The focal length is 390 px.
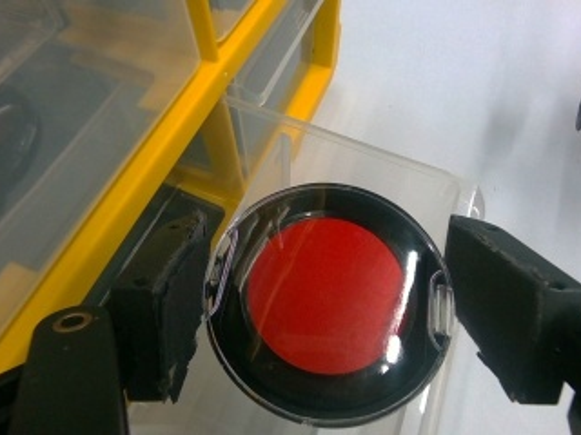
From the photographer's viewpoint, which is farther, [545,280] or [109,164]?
[109,164]

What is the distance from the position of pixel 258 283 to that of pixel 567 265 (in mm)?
231

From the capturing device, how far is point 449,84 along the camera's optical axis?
0.31 m

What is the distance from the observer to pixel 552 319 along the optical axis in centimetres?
6.7

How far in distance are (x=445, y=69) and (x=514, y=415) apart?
252mm

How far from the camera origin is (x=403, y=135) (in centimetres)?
28.8

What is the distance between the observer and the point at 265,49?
0.18 metres

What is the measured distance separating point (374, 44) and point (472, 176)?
14.6cm

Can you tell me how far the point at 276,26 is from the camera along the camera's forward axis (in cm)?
18.4

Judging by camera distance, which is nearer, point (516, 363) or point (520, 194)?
point (516, 363)

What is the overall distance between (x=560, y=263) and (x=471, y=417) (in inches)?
4.33

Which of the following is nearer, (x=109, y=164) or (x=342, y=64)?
(x=109, y=164)

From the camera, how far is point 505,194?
0.26m

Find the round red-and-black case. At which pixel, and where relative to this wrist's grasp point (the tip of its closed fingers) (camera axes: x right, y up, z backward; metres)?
(325, 303), offset (-0.003, -0.012, 0.030)

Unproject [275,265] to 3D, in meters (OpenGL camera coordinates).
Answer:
(-0.003, -0.011, -0.086)

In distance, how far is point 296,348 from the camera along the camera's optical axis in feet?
0.26

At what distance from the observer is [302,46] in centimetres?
25.4

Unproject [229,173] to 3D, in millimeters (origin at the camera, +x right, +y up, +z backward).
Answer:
(-31, 23, -200)
